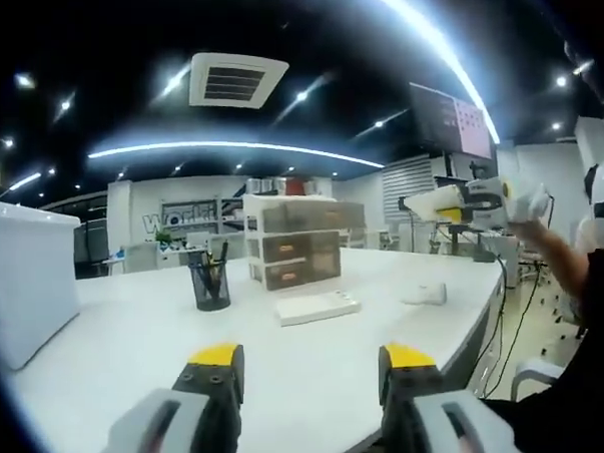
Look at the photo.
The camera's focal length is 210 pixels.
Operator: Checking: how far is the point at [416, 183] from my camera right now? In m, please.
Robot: Roughly 4.790 m
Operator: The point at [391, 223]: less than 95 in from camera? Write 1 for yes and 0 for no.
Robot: 0
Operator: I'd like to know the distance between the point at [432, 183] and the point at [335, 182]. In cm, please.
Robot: Roughly 299.8 cm
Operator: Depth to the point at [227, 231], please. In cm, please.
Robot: Roughly 502.3 cm
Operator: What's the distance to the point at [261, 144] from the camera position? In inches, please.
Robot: Roughly 149.5 in
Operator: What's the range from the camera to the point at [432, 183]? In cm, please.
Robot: Roughly 446.5 cm
